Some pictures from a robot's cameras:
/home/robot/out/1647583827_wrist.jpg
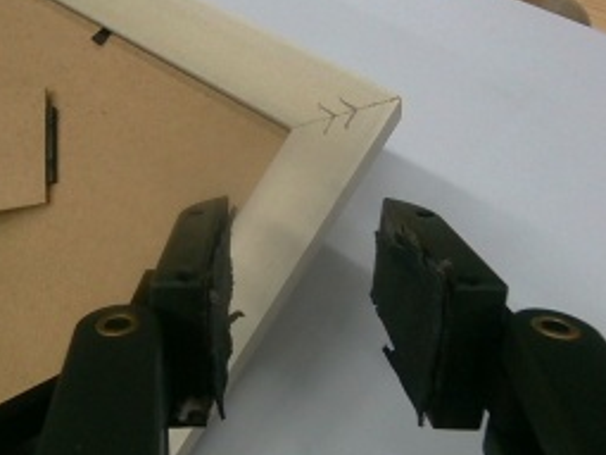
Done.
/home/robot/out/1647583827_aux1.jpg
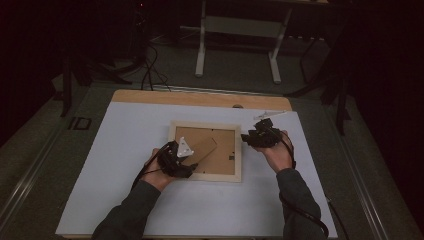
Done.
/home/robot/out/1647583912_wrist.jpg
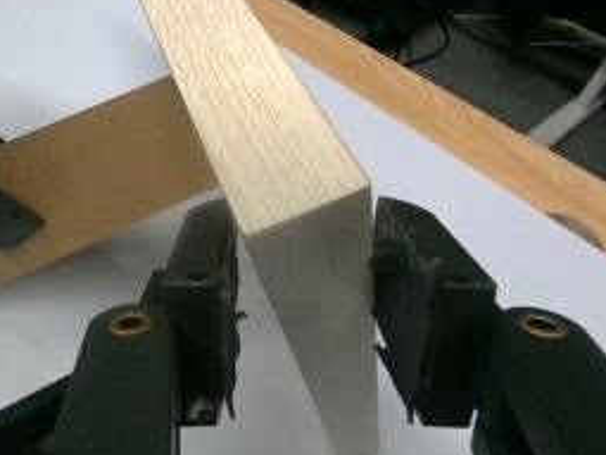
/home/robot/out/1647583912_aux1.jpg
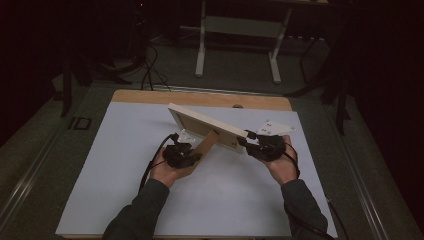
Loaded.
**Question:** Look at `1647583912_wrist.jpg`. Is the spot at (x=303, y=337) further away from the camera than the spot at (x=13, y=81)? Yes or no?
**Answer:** No

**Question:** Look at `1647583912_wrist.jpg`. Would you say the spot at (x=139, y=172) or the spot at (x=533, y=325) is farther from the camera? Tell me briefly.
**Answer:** Farther: the spot at (x=139, y=172)

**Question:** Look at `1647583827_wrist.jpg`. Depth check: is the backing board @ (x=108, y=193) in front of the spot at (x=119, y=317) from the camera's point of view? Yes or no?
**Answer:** No

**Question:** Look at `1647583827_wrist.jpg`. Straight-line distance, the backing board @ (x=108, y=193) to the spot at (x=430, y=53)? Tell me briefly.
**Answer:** approx 0.179 m

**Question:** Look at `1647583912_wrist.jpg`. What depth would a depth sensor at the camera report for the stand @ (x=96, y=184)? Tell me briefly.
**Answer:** 0.195 m, roughly.

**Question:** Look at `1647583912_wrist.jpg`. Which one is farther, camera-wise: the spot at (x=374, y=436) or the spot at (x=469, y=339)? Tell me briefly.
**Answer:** Probably the spot at (x=374, y=436).

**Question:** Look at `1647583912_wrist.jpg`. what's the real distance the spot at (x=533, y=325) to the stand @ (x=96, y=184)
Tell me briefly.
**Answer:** That's roughly 0.168 m.

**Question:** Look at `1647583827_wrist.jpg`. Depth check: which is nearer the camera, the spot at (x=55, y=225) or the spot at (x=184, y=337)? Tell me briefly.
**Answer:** Should be the spot at (x=184, y=337).

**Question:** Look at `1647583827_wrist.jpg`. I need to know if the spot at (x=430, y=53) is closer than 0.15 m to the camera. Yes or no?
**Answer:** No

